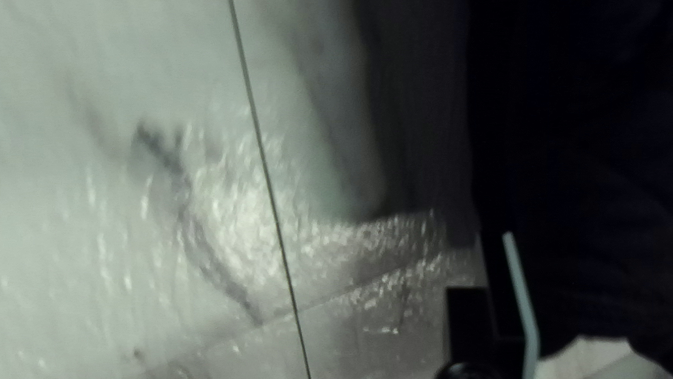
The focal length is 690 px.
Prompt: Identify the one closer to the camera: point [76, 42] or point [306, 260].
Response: Point [76, 42].

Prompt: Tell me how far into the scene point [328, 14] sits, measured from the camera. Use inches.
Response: 8.1 in.

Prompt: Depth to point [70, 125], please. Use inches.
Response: 7.1 in.

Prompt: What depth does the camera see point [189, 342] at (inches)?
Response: 8.2 in.

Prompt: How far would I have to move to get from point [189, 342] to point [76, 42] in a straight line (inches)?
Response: 3.5 in.

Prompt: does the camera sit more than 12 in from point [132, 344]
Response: No.

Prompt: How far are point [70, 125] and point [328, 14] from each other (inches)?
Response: 3.0 in.

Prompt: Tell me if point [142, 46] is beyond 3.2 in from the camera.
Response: Yes.

